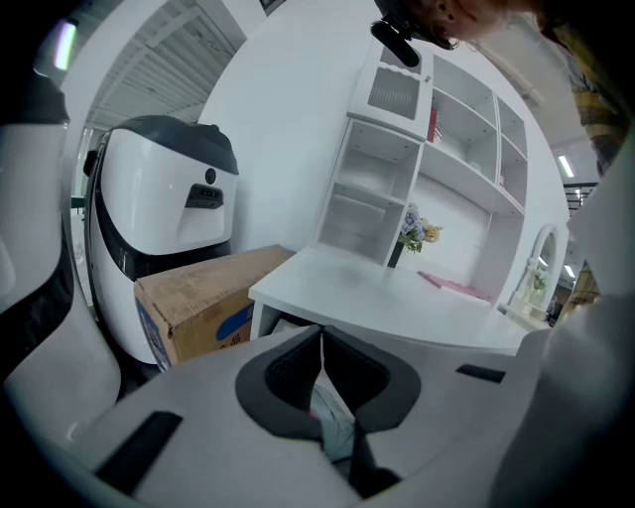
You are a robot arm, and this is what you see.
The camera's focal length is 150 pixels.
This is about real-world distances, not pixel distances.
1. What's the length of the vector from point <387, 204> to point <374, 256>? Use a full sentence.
The distance separating point <387, 204> and point <374, 256> is roughly 22.5 centimeters.
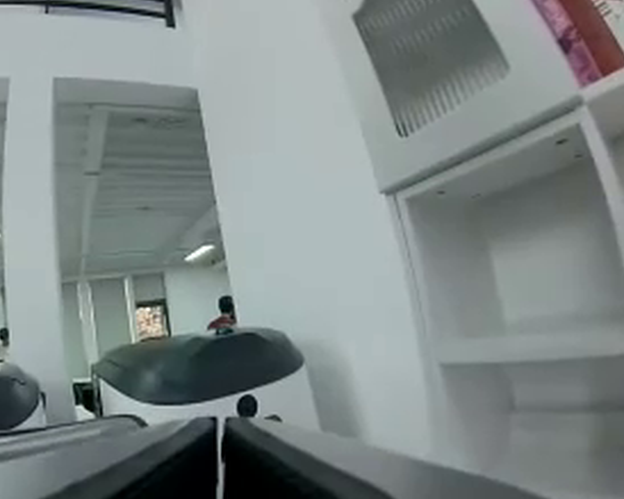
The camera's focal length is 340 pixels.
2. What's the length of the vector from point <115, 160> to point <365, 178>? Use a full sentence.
The distance separating point <115, 160> and point <365, 178> is roughly 219.6 centimeters.
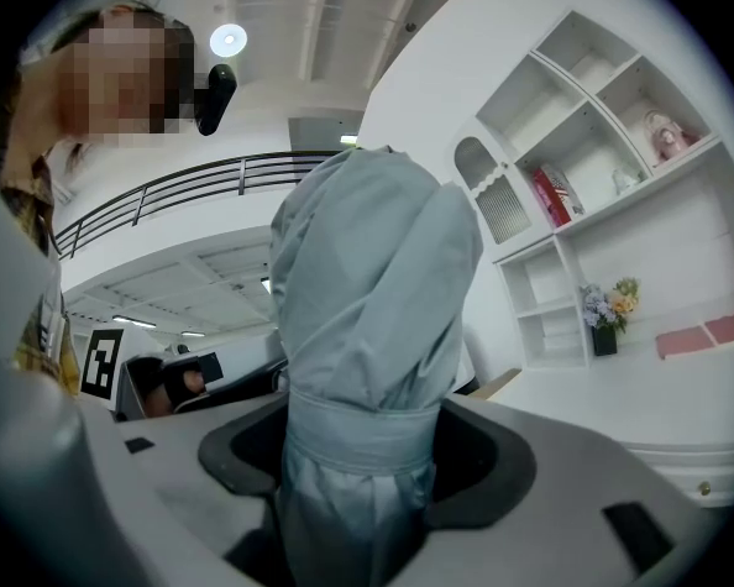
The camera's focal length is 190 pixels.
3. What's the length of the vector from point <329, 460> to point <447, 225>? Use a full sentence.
The distance separating point <329, 460> and point <447, 225> is roughly 11.6 centimeters.
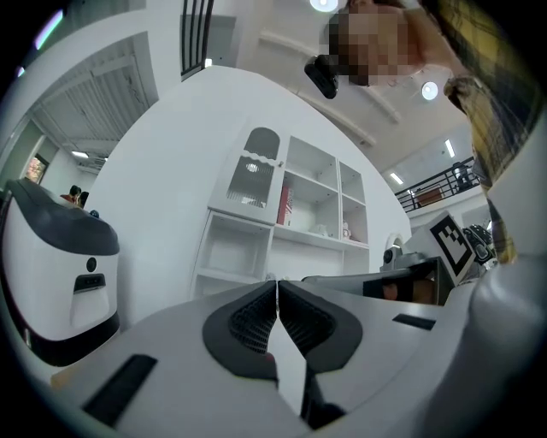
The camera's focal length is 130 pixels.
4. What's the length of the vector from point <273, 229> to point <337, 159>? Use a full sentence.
The distance separating point <273, 229> and point <337, 159> is roughly 75.6 centimeters.
